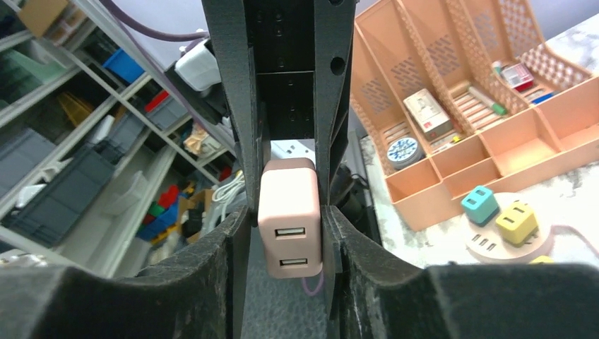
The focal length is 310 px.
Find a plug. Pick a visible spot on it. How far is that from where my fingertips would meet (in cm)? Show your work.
Where the fingertips would meet: at (287, 209), depth ≈ 14.9 cm
Plug: at (289, 205), depth ≈ 12.5 cm
Forward = object depth - fingertip depth = 12.5 - 14.9 = -2.4 cm
Right of the fingertips ≈ 0.2 cm
Down from the fingertips ≈ -0.5 cm
Straight-line distance = sqrt(forward^2 + right^2 + down^2) = sqrt((-2.4)^2 + 0.2^2 + (-0.5)^2) = 2.5 cm
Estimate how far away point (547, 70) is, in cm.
53.1
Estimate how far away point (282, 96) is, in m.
0.195
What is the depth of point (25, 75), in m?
2.017
